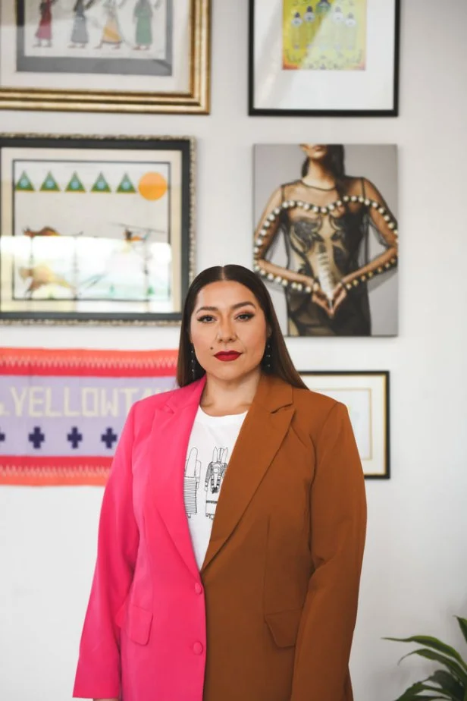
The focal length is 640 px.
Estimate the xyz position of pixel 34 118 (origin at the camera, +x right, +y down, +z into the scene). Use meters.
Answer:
(-0.59, -0.69, 1.90)

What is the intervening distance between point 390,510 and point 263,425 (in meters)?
0.85

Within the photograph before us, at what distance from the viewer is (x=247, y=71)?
1901 mm

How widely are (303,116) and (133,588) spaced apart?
1.39 meters

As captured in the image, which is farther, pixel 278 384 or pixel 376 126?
pixel 376 126

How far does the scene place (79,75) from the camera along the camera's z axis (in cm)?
190

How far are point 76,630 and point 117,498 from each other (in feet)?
2.53

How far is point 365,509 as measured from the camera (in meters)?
1.25

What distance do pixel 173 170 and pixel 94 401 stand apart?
73 cm

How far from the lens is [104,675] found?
1292mm

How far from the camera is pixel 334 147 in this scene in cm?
191

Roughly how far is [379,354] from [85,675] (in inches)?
45.9

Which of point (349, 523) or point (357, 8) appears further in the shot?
point (357, 8)

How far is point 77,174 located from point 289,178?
63 centimetres

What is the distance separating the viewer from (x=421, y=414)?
1923mm

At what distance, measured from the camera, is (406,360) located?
192 centimetres

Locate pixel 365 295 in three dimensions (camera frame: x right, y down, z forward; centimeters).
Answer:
(39, -16, 191)

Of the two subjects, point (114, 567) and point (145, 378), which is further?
point (145, 378)

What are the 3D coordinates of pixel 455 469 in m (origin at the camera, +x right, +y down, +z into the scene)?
(0.67, 0.36, 1.93)

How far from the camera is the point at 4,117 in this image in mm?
1893

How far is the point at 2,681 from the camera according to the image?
6.11ft
